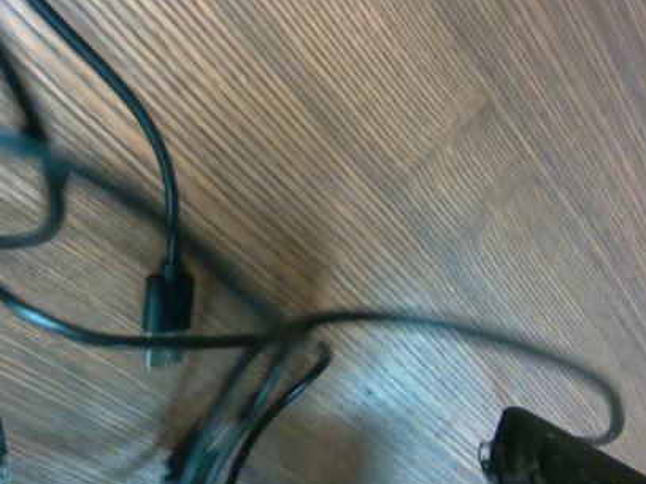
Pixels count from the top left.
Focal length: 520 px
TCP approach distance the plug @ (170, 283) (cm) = 6.6
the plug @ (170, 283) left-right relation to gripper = left
